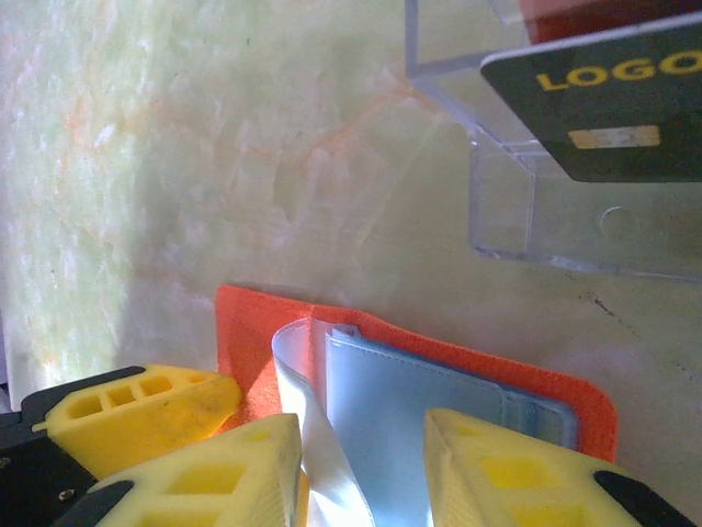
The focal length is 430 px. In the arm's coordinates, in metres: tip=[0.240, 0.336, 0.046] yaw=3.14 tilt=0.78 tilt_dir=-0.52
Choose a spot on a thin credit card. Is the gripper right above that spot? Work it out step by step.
Thin credit card: pixel (610, 101)
Going straight down, the gripper lands at: (431, 392)
Gap right in the image ≈ 0.049 m
Gap up in the image ≈ 0.058 m
Image right, in the arm's axes = (cos(yaw), sin(yaw)) = (cos(3.14), sin(3.14)) = (-1.000, 0.002)
Image up, in the arm's axes = (-sin(yaw), cos(yaw)) = (-0.002, -1.000)
Move = gap right · image right + gap up · image up = 0.049 · (-1.000, 0.002) + 0.058 · (-0.002, -1.000) = (-0.049, -0.058) m
Goal = tip + move = (0.240, 0.336) + (-0.049, -0.058) = (0.191, 0.278) m
Length of the move = √((-0.049)² + (-0.058)²) = 0.076 m
Lined up (within 0.02 m)? 0.076 ≥ 0.02, so no
